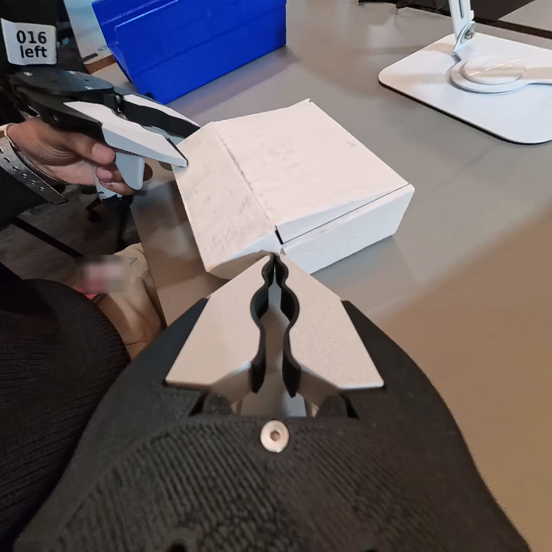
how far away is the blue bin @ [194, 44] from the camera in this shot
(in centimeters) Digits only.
36.1
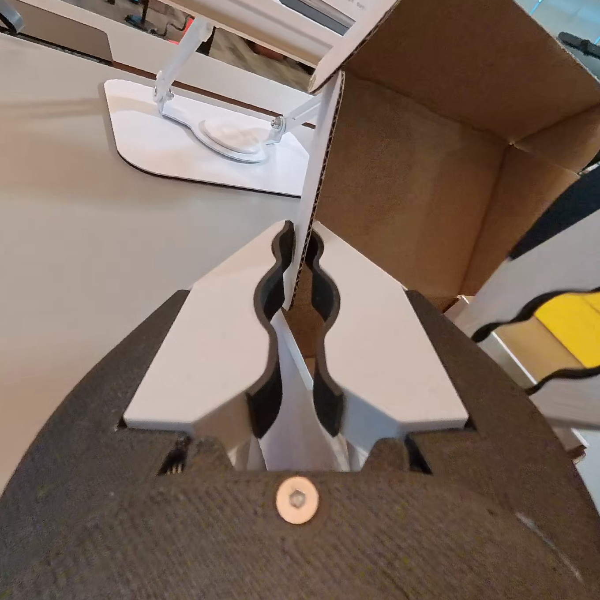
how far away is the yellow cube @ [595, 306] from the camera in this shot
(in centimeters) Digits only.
36.5
